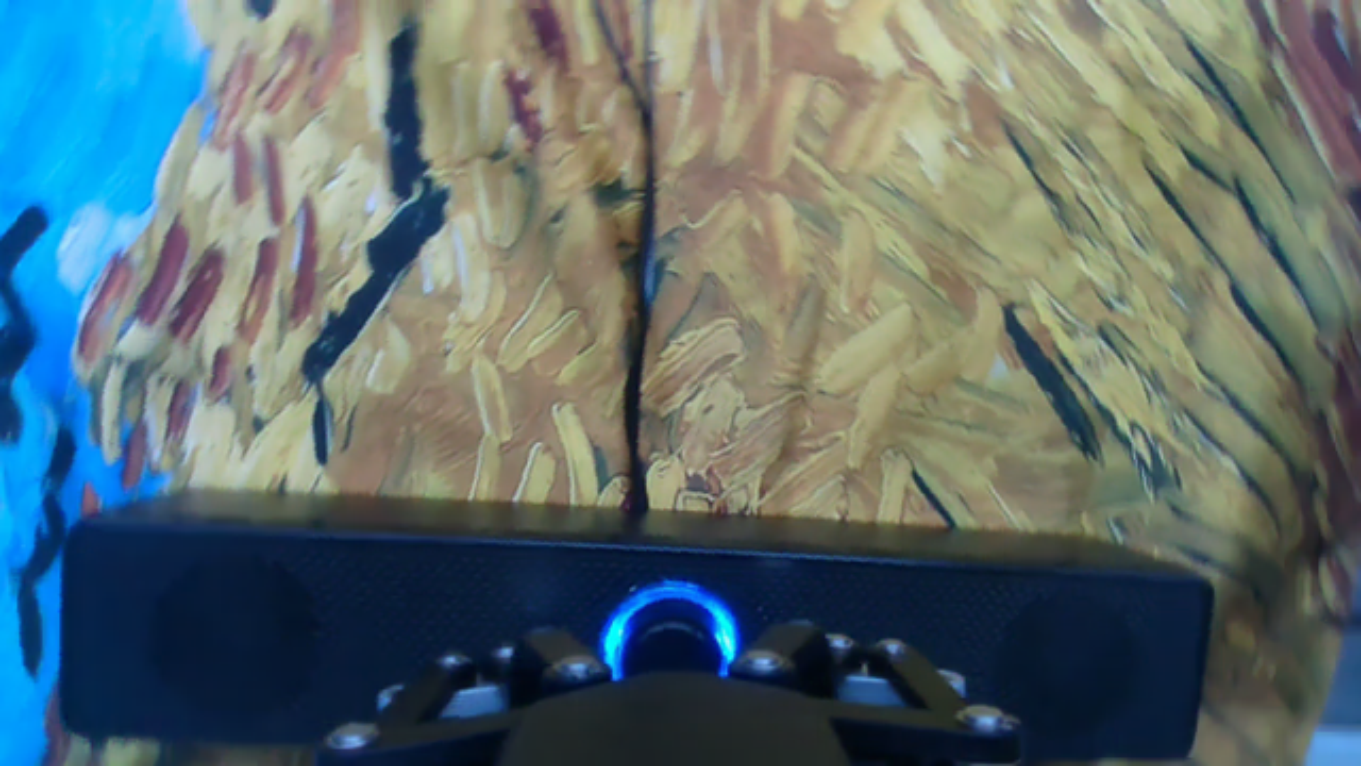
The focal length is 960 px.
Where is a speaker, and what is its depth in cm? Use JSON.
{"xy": [258, 605], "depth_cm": 24.7}
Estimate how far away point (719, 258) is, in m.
0.310
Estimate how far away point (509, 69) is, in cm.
29.6
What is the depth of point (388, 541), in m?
0.250
